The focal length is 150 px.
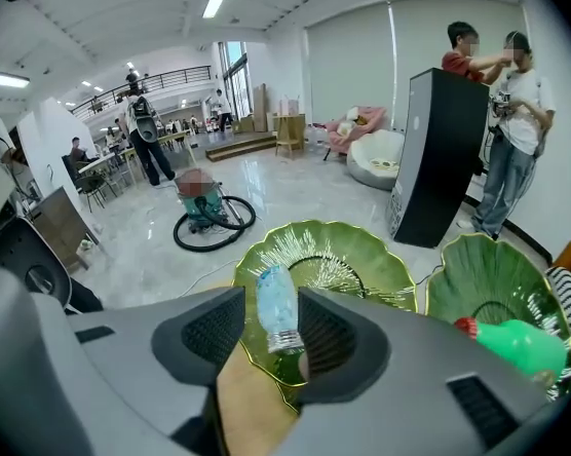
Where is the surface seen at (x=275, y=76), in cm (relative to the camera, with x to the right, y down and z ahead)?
(-14.6, -345.8, 258.9)

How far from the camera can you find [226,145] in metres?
3.014

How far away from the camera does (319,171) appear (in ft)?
6.599

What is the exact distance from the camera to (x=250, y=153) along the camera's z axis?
9.588ft

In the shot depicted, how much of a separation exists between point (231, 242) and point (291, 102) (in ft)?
7.218

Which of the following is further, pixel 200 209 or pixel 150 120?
pixel 150 120

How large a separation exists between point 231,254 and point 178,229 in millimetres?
637

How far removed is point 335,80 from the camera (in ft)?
6.440

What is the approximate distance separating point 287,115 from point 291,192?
52.12 inches

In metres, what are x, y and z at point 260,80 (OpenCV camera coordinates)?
(-0.585, -3.865, 2.991)

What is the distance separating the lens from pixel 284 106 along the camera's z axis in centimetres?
191.0

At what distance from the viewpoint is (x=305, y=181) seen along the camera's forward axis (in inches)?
70.52

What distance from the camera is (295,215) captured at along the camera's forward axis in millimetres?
1308

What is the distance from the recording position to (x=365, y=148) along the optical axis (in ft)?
5.483

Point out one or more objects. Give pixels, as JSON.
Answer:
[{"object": "small clear plastic bottle", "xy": [276, 304]}, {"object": "leaf-shaped green glazed dish", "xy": [359, 259]}, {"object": "red cap", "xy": [467, 327]}]

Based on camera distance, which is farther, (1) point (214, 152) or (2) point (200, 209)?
(1) point (214, 152)

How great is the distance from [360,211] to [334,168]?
0.999m

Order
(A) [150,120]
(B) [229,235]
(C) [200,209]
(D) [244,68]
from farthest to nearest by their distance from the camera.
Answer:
(D) [244,68] > (A) [150,120] > (B) [229,235] > (C) [200,209]
